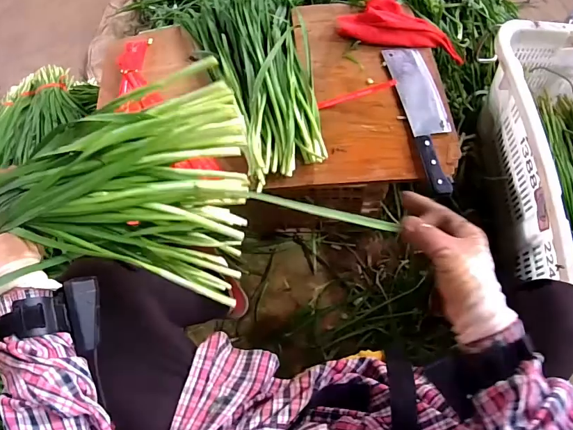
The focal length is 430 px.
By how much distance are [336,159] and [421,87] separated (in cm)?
19.8

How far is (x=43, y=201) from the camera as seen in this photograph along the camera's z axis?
1.103 ft

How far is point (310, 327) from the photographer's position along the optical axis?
2.812 ft

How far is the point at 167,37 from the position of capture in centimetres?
74.6

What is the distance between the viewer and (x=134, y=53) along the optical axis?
2.362ft

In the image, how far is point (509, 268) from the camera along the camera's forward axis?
762mm

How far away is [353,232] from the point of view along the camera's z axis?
90.0cm

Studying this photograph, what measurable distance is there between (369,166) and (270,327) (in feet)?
1.34

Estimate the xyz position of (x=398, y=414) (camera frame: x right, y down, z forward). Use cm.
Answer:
(12.8, 21.0, 41.7)

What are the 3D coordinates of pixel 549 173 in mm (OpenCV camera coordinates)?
(387, -68, 536)

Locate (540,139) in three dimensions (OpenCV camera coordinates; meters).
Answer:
(0.382, -0.118, 0.550)

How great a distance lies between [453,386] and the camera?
14.05 inches

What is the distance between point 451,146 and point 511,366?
15.45 inches

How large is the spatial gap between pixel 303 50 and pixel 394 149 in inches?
8.88

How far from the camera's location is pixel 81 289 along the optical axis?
35.1 cm

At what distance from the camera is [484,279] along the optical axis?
35.7cm

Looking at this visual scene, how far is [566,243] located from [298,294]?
540 mm
